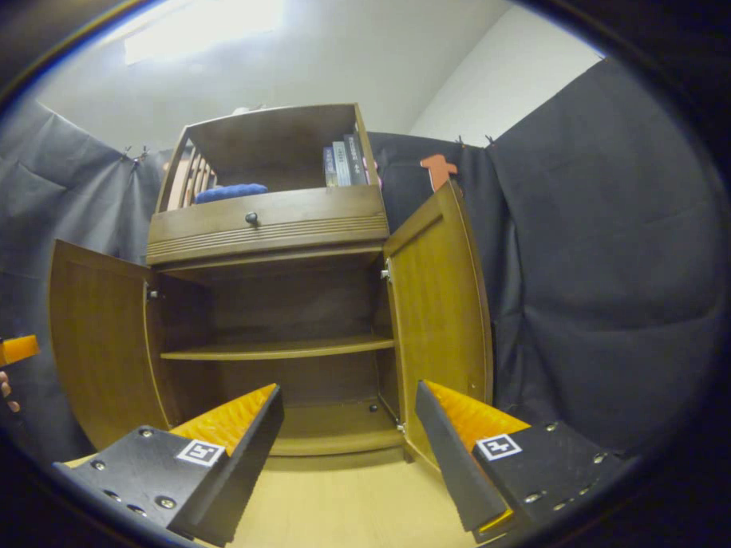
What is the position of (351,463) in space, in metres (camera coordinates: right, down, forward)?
(-0.021, 0.501, 0.442)

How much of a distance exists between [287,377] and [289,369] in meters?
0.033

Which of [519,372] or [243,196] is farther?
[519,372]

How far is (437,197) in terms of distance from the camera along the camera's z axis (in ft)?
0.942

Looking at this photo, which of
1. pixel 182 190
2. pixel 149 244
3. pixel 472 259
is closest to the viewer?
pixel 472 259

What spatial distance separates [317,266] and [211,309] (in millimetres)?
405

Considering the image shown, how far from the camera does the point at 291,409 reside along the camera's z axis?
717 mm

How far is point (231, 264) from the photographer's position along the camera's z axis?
0.455 meters

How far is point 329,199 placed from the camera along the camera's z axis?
503mm

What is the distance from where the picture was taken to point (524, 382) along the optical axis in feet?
2.875

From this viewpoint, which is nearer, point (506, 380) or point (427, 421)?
point (427, 421)

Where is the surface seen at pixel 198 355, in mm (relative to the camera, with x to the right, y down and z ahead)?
(-344, 191, 424)

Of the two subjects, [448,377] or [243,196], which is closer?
[448,377]

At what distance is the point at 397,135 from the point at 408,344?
1113 millimetres

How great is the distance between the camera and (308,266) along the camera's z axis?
0.616 meters

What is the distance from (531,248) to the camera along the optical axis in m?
0.919

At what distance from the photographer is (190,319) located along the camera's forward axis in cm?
57.2

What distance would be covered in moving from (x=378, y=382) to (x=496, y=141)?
4.664ft

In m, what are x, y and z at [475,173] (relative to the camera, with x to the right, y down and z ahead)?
(0.540, -0.552, 1.079)

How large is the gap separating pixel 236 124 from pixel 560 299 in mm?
1340

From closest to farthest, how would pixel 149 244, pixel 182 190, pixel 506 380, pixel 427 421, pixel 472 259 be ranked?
pixel 427 421
pixel 472 259
pixel 149 244
pixel 182 190
pixel 506 380

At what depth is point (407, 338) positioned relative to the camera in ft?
1.462

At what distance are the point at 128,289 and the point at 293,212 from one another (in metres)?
0.391
